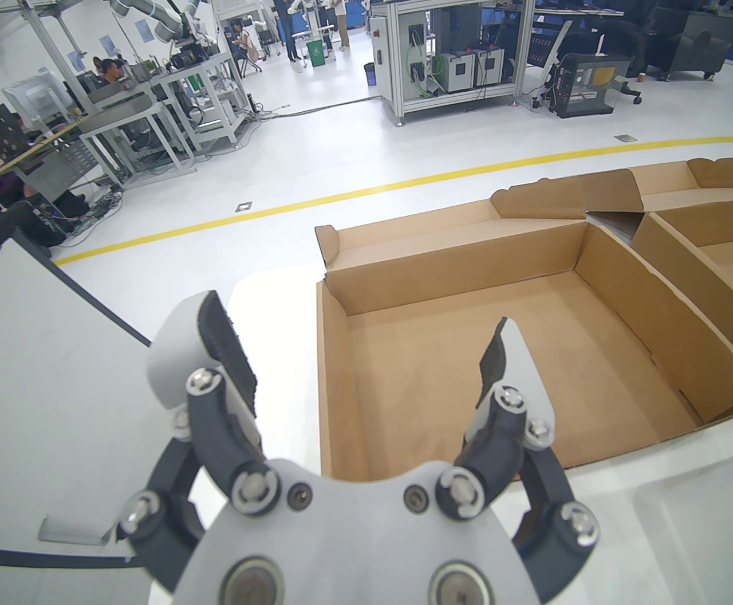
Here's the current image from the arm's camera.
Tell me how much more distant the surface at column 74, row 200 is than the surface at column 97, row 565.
2.23 metres.
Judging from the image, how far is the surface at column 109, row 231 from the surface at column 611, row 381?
3.29 metres.
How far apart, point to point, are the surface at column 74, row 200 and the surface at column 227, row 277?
2.52 metres.
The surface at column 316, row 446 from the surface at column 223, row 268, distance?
1.64 metres.
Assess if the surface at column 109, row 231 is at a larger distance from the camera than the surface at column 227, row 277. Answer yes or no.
Yes.
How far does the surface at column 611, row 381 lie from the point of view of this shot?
0.24 metres.
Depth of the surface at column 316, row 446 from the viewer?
0.26 metres.
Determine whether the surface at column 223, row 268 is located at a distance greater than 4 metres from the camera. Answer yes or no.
No.
